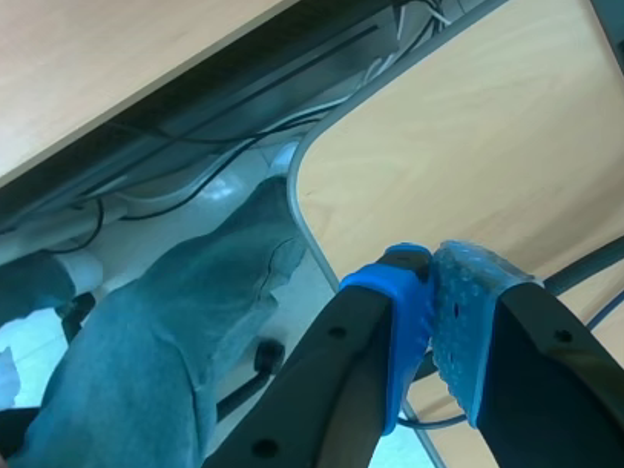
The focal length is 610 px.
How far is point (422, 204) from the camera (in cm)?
42.5
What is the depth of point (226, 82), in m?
0.580
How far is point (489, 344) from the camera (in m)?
0.107
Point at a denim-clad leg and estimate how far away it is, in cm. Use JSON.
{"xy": [118, 436], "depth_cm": 69.6}
